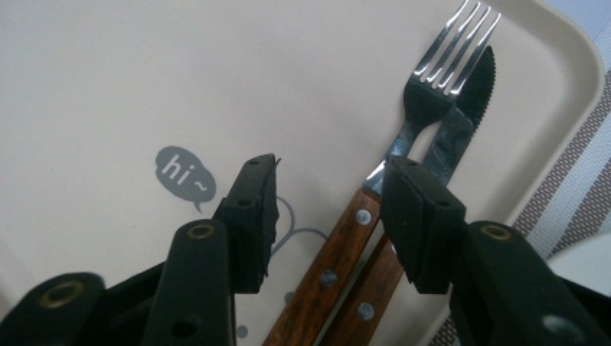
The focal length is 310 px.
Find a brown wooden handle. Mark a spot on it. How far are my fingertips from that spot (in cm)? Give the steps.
Where the fingertips would meet: at (329, 191), depth ~ 11.2 cm
Brown wooden handle: at (296, 330), depth ~ 11.0 cm
Ahead = object depth - fingertip depth = 11.0 - 11.2 = -0.2 cm
Right of the fingertips ~ -1.2 cm
Down from the fingertips ~ 4.9 cm
Straight-line distance = sqrt(ahead**2 + right**2 + down**2) = sqrt((-0.2)**2 + (-1.2)**2 + 4.9**2) = 5.0 cm
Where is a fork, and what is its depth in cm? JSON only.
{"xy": [430, 103], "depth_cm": 14.6}
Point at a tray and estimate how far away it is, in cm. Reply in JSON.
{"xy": [232, 81], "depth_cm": 14.8}
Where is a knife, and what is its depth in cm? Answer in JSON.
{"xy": [350, 330], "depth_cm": 11.0}
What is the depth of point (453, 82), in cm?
14.9
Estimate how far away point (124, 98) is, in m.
0.144
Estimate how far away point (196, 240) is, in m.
0.069
